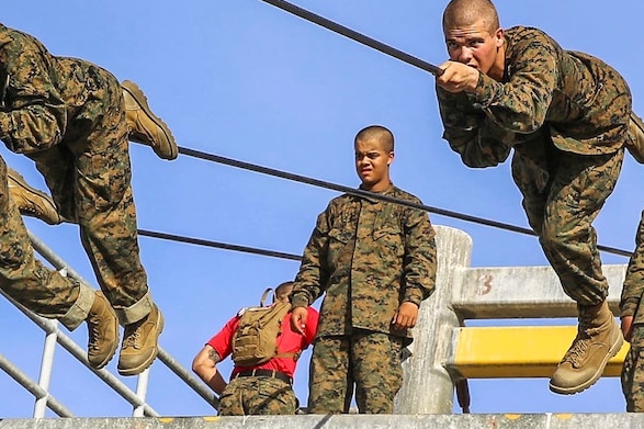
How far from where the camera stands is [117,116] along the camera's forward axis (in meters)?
16.7

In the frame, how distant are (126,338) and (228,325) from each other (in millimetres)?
641

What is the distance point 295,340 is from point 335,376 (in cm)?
92

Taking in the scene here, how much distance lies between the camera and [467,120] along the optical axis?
50.4 ft

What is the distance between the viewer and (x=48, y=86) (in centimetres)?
1561

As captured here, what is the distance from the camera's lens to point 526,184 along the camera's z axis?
16.8 metres

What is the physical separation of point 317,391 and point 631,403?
1655mm

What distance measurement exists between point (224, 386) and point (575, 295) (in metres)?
2.30

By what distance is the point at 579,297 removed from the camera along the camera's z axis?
17195 mm

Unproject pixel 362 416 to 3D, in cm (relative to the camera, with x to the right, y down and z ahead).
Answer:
(19, 97, 1595)

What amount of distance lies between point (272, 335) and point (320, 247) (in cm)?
55

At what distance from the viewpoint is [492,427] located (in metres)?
15.5

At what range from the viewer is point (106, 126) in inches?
652

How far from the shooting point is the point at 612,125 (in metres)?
16.3

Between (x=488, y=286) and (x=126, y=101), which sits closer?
(x=126, y=101)

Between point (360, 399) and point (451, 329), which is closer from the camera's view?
point (360, 399)

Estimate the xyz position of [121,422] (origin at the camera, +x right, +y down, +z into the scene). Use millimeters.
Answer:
(-996, 1034, 16505)

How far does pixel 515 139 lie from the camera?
53.0ft

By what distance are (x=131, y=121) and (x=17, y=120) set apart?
6.10 ft

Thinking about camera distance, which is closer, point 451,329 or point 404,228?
point 404,228

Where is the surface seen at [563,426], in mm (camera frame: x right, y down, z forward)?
(1108, 972, 15274)
